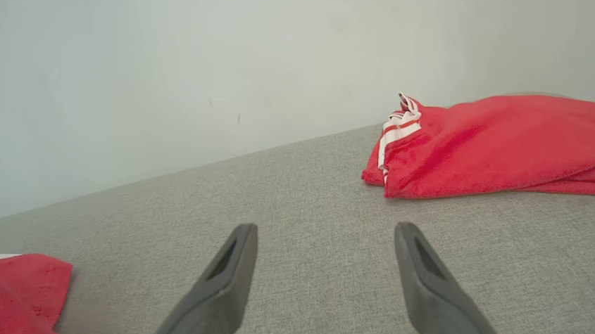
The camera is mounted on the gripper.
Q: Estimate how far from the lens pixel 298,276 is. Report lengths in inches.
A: Close to 8.5 inches.
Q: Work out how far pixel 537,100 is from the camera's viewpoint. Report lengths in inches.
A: 11.4 inches or so.
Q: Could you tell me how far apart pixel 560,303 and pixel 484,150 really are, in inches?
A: It comes to 4.7 inches.
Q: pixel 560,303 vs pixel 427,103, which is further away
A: Pixel 427,103 is more distant.
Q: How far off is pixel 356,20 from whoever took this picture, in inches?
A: Its depth is about 19.2 inches.
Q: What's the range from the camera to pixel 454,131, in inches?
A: Depth: 10.3 inches.
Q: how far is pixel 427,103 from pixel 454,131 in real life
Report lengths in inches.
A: 11.7 inches
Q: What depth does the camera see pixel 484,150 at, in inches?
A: 9.7 inches or so.
